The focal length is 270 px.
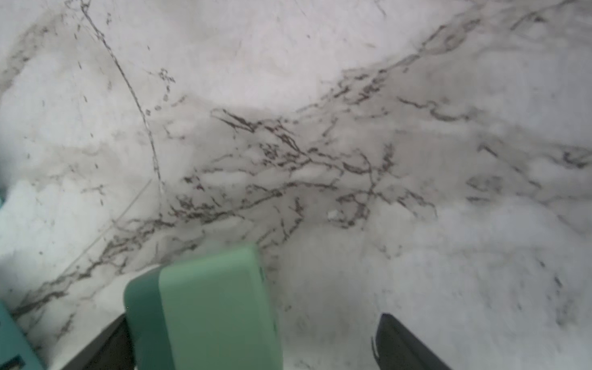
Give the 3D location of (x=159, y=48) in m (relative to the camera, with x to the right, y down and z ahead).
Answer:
(-0.062, -0.058, 0.114)

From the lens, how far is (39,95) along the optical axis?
0.108 meters

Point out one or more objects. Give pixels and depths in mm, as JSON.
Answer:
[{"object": "green plug", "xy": [218, 329], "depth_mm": 79}]

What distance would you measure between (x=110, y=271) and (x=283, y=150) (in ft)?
0.287

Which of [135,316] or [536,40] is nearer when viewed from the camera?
[135,316]

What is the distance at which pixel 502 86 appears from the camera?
125 mm

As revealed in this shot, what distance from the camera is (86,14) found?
11.2cm

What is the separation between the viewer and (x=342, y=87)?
12.0 centimetres

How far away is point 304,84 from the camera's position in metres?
0.118

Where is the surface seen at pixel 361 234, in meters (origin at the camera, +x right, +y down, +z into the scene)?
(0.026, 0.019, 0.117)

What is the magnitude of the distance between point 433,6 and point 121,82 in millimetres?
142

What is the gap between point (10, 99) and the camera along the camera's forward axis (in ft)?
0.349

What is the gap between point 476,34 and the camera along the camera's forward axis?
126mm

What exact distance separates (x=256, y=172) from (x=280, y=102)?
0.100 ft

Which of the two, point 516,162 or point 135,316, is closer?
point 135,316

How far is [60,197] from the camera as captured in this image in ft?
0.348

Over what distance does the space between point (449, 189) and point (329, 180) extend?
0.049 meters
